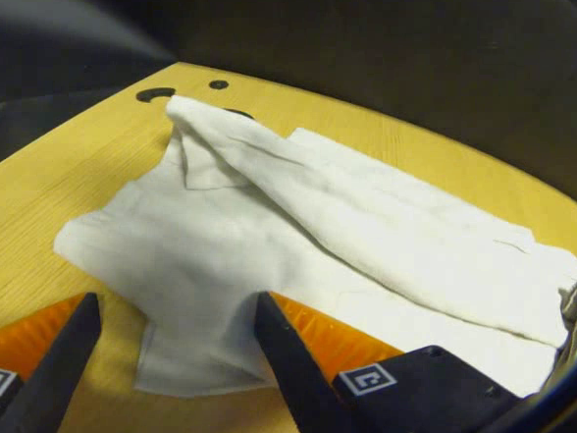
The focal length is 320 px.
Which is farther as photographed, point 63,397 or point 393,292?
point 393,292

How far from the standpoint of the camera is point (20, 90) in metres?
0.299

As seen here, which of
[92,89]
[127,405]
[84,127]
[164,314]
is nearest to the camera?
[127,405]

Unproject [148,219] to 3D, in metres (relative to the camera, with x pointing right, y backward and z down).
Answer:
(-0.081, -0.171, 0.003)

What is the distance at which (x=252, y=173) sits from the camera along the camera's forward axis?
18.0 centimetres

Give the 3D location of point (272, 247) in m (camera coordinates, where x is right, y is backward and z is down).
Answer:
(-0.008, -0.173, 0.019)

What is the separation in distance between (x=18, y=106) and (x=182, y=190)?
15.25 inches

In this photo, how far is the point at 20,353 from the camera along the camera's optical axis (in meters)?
0.067

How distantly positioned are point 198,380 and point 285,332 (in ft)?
0.157

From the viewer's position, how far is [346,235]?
0.178 meters

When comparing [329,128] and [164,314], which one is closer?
[164,314]

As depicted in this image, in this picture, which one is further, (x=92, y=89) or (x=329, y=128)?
(x=92, y=89)

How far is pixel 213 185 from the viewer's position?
19.6 cm

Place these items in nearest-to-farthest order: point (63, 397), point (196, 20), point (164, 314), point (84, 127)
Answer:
point (63, 397) → point (164, 314) → point (84, 127) → point (196, 20)

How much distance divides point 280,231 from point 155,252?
0.232 feet

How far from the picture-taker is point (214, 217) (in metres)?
0.181

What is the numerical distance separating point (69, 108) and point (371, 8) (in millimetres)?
434

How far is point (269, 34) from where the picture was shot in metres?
0.285

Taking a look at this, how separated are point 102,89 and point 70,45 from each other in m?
0.091

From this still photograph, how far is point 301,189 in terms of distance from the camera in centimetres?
17.9

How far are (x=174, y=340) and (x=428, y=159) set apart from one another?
0.286 metres

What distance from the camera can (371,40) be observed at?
26.4 cm

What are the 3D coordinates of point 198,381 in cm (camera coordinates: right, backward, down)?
(-3.2, -12.0, 8.5)
